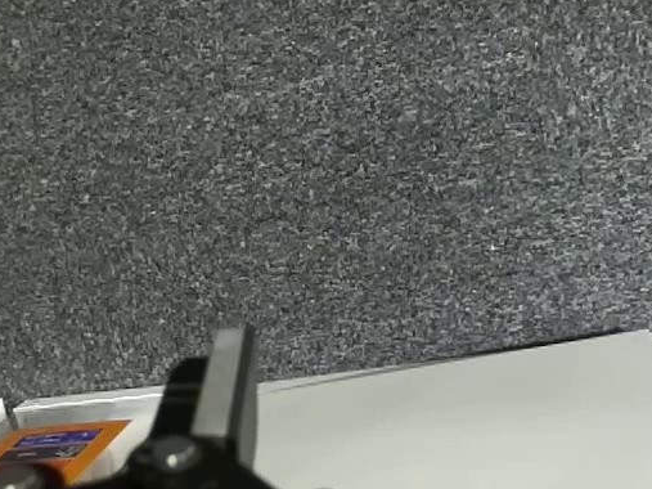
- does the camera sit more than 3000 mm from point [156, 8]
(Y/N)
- N
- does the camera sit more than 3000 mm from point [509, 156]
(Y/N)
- N
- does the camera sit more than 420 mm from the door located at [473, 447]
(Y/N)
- Y
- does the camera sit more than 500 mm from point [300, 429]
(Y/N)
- Y
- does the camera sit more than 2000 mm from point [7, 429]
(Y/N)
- N
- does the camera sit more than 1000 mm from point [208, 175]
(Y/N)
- Y
